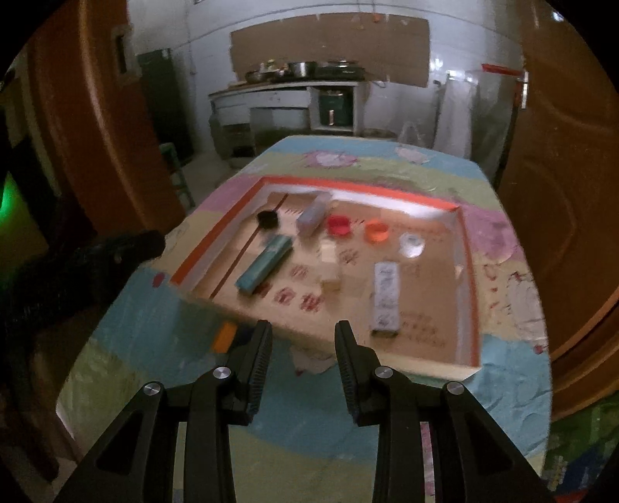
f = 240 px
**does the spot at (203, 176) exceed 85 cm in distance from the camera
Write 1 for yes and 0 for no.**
1

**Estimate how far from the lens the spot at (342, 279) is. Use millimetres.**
Approximately 241 mm.

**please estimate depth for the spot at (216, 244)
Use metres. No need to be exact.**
That's 0.28 m.

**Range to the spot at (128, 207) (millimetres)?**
It's about 258 mm away.

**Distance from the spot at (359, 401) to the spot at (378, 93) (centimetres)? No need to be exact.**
Somewhere around 208 cm.

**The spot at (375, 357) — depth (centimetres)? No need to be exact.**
About 9 cm from the camera.

